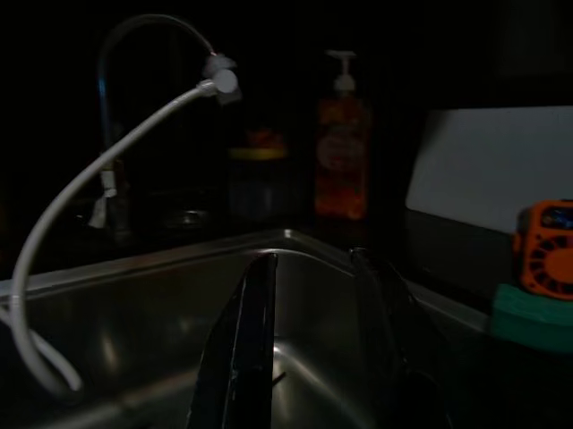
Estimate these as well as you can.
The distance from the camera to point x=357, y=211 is 633 mm.
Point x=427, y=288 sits 412 mm from the camera.
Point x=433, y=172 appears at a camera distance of 676 mm.
